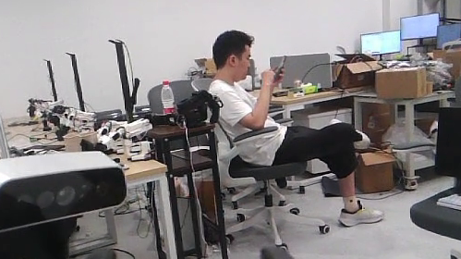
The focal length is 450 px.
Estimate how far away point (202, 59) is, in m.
4.833
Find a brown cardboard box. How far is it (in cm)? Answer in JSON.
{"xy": [375, 166], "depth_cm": 328.9}
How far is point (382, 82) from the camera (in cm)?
335.9
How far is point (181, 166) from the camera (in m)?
2.233
